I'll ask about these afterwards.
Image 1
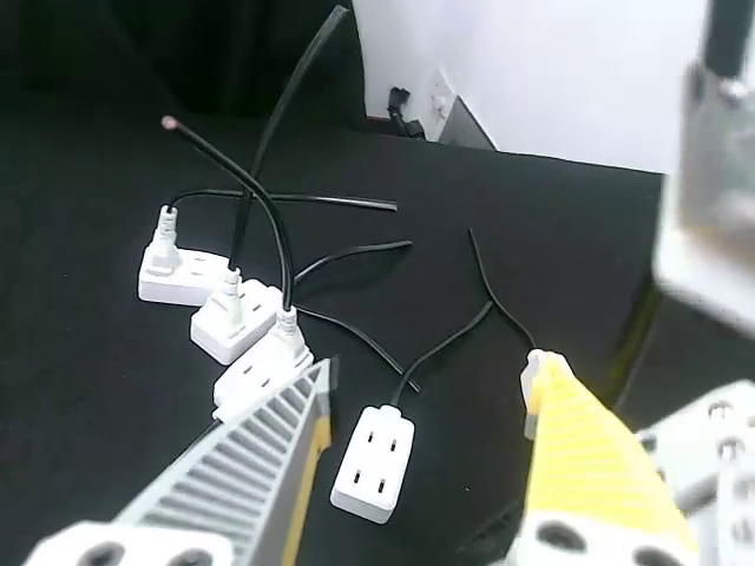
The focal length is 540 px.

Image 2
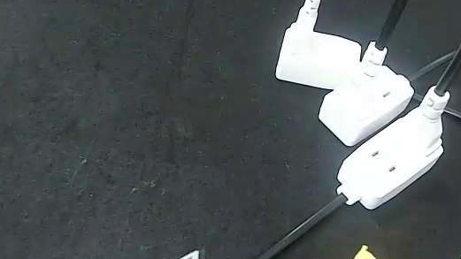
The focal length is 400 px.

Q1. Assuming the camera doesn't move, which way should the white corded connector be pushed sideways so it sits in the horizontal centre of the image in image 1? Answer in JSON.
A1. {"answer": "right"}

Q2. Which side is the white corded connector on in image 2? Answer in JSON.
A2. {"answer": "right"}

